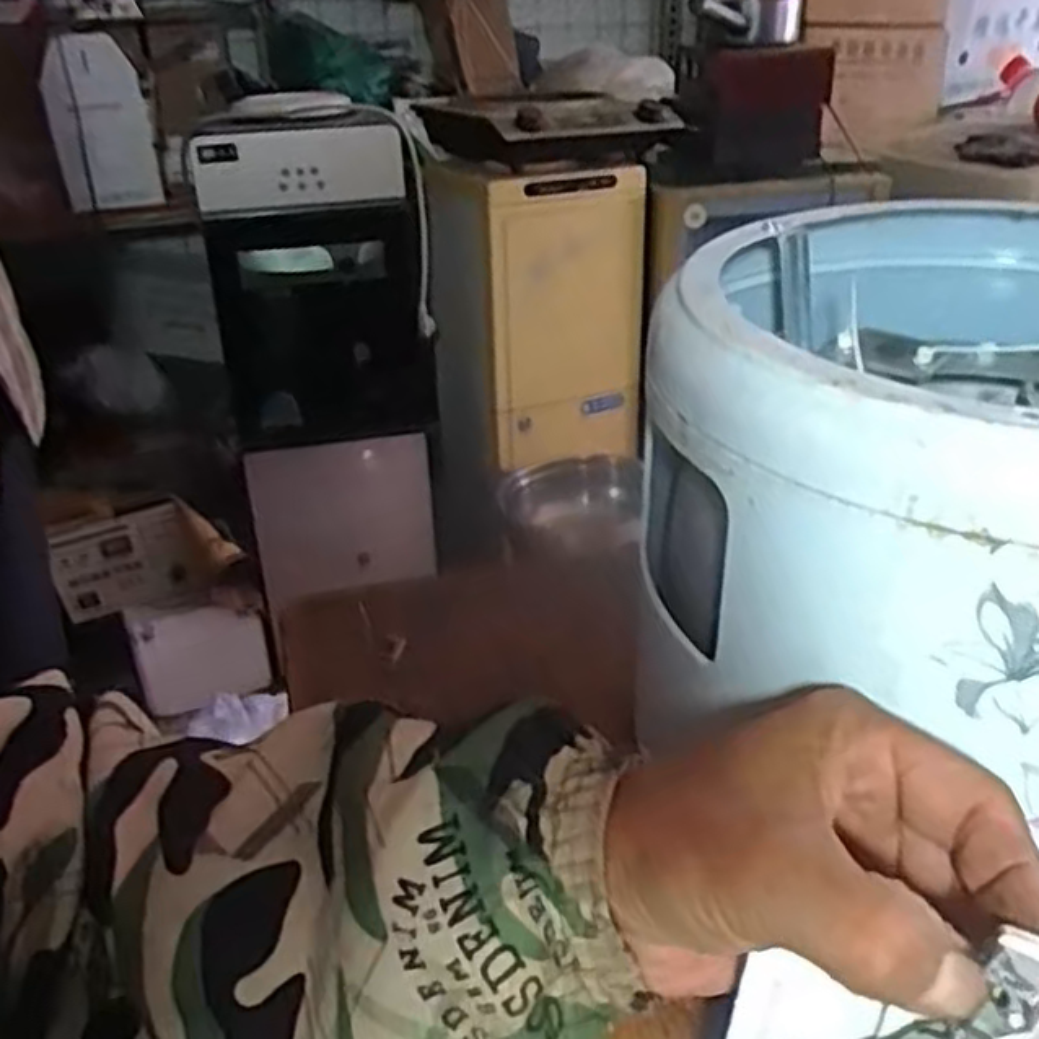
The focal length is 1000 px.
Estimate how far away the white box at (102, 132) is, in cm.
164.9
